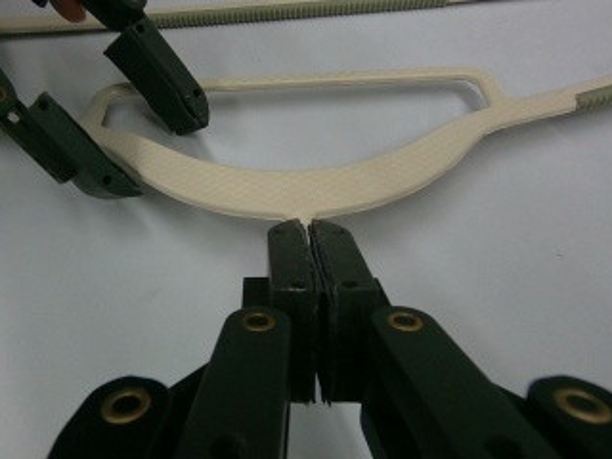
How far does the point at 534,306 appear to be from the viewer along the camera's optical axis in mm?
133

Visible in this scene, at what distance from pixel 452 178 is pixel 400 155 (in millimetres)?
30

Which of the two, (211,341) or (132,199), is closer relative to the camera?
(211,341)

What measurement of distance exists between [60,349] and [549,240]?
0.162m

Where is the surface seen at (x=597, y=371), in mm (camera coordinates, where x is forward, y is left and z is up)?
(125, -82, -40)

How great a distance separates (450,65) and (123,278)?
15.5 cm

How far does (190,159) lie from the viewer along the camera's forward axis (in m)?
0.130

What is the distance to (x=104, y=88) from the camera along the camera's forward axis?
167mm

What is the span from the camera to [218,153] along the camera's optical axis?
158 mm

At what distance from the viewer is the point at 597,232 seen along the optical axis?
0.476 ft

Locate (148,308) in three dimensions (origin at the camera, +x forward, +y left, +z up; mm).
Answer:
(130, 51, -26)

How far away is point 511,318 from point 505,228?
0.101 feet

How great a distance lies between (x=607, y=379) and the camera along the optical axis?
4.88 inches

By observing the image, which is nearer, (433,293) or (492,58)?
(433,293)

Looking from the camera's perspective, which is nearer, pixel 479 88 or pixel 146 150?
pixel 146 150

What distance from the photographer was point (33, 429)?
113mm

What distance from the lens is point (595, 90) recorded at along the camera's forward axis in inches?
6.50
